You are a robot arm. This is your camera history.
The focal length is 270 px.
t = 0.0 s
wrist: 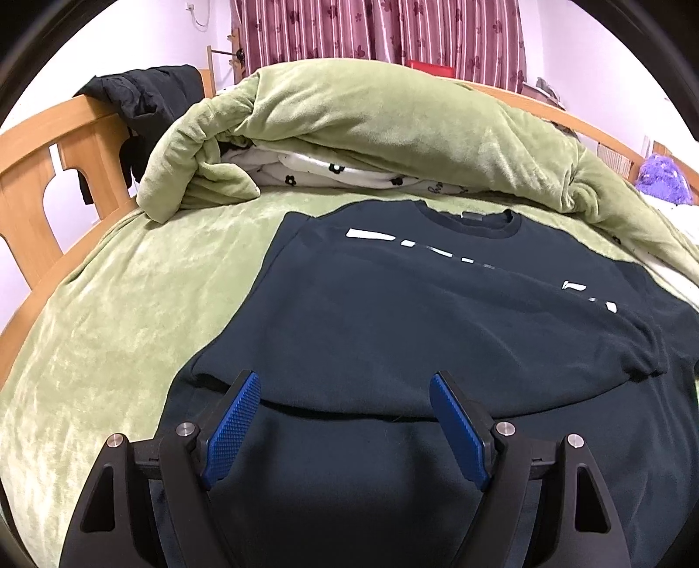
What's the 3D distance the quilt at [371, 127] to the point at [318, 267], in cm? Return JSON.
{"estimate_cm": 25}
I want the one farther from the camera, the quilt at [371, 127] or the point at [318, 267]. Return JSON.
{"estimate": "quilt at [371, 127]"}
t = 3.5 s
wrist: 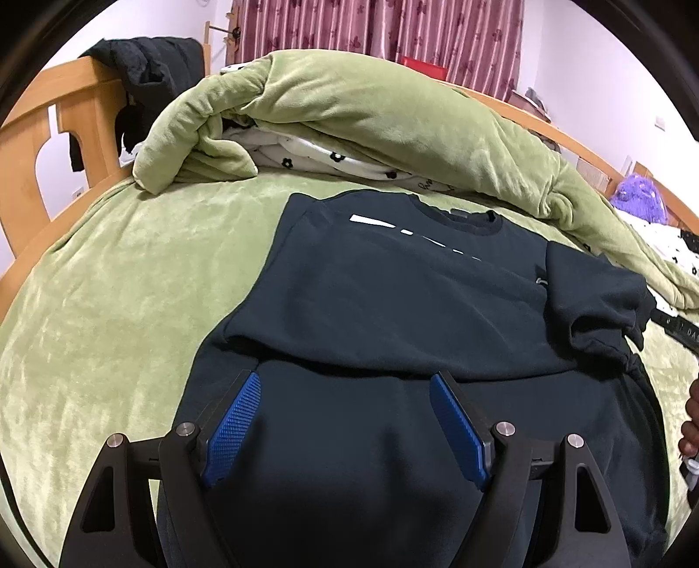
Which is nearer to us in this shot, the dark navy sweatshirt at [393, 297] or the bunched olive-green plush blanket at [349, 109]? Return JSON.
{"estimate": "dark navy sweatshirt"}
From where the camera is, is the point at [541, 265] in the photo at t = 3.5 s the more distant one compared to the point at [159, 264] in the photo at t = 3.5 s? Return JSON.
{"estimate": true}
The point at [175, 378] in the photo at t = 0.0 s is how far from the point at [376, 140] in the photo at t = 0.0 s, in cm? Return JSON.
{"estimate_cm": 40}
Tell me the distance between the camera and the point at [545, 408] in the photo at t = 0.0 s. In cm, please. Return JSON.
{"estimate_cm": 15}
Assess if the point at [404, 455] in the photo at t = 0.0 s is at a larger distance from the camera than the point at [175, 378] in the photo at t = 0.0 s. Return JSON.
{"estimate": false}
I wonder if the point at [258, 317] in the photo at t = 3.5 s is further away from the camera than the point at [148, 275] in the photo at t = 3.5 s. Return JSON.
{"estimate": false}
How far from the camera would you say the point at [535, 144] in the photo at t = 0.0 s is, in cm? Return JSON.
{"estimate_cm": 35}
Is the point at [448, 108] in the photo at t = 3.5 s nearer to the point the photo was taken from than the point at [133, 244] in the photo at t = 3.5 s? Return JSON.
{"estimate": false}
